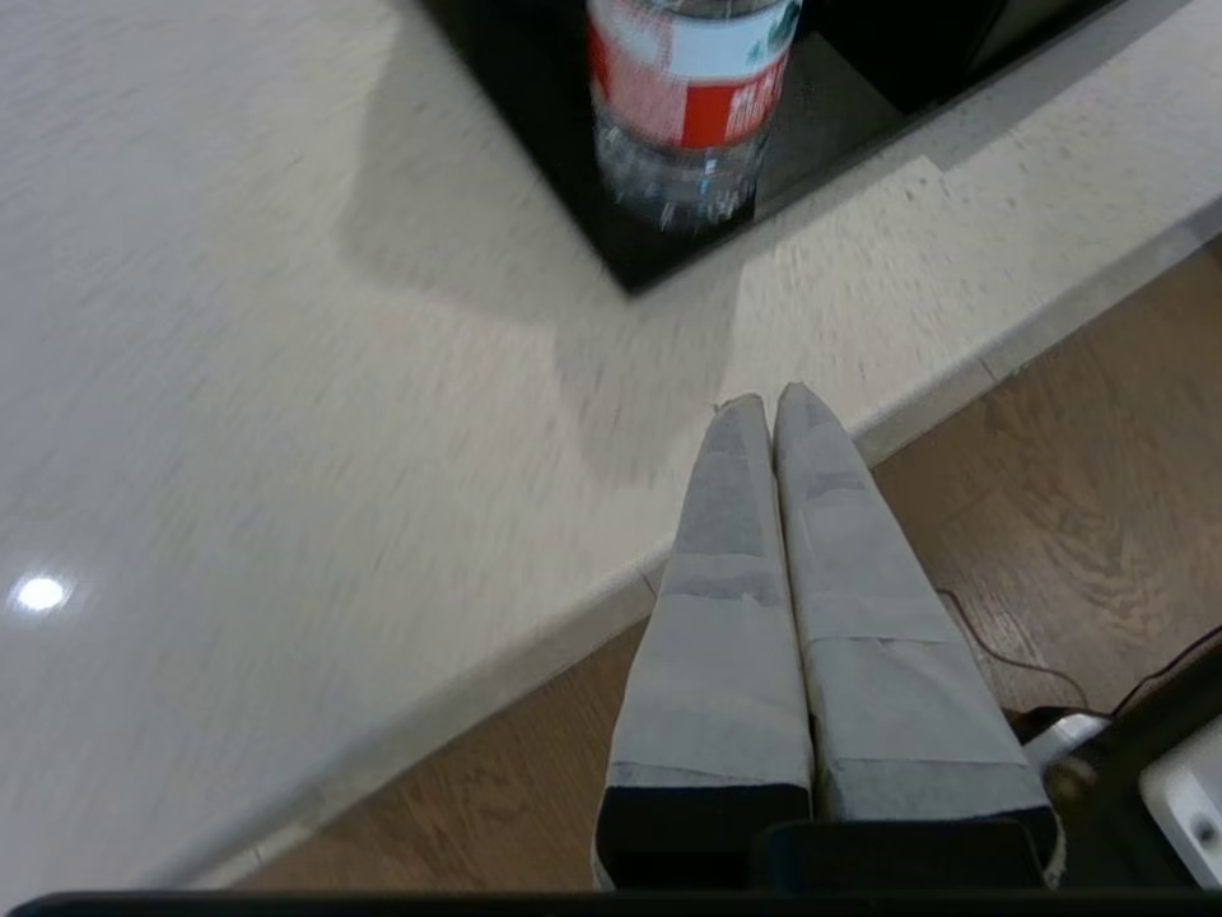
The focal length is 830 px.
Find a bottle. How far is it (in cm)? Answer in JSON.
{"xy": [689, 55], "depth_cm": 23.4}
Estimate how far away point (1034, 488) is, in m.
1.238
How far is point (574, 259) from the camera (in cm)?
33.3
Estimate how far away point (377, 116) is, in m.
0.338
